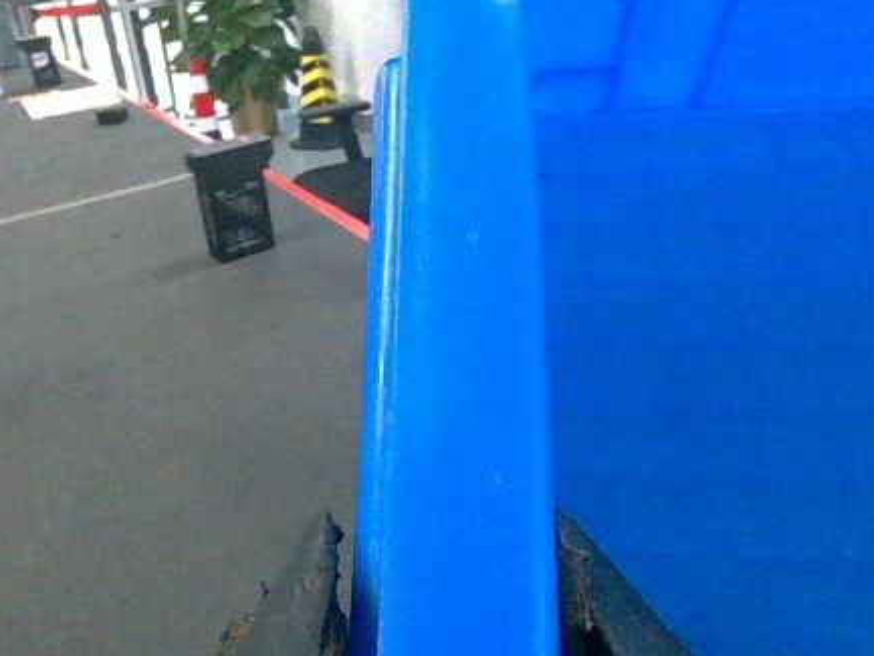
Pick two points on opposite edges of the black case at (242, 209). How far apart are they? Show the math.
Actual size ≈ 13.6 cm
Opposite edges: (225, 141), (253, 253)
Apparent size = √((253 - 225)² + (253 - 141)²) = 115 px
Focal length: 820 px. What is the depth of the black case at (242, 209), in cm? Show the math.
Distance = focal length × actual size / apparent size = 820 × 13.6 / 115 = 97.0 cm
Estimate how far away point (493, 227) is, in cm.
8.6
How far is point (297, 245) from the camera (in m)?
0.996
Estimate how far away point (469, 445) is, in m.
0.079
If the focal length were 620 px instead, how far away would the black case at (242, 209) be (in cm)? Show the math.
Distance = focal length × actual size / apparent size = 620 × 13.6 / 115 = 73.3 cm
